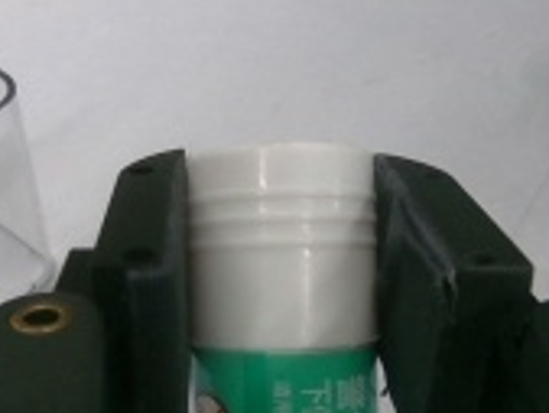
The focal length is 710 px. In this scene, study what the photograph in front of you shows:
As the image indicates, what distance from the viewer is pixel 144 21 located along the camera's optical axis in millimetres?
331

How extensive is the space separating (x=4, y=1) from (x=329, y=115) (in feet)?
0.522

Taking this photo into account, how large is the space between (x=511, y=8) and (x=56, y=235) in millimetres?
255

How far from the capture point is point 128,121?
0.962 feet

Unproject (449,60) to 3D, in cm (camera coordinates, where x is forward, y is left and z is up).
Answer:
(34.4, -8.1, 6.7)

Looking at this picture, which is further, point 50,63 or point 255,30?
point 255,30

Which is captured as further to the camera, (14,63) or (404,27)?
(404,27)

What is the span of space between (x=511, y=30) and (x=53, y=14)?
22.0 centimetres

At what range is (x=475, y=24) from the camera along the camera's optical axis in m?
0.362

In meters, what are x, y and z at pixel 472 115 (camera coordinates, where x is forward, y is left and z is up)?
(0.323, -0.087, 0.039)

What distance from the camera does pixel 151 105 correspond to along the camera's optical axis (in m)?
0.300

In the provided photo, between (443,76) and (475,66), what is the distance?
0.019 meters

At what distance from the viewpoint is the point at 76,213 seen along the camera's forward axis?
0.860 feet

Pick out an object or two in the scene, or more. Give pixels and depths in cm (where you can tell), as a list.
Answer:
- glue stick [280, 378]
- white table cover [453, 24]: 36.0 cm

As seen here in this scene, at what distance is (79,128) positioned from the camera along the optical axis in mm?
287

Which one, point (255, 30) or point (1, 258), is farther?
point (255, 30)

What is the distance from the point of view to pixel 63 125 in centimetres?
28.7

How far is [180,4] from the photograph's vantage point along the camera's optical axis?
34.2 centimetres
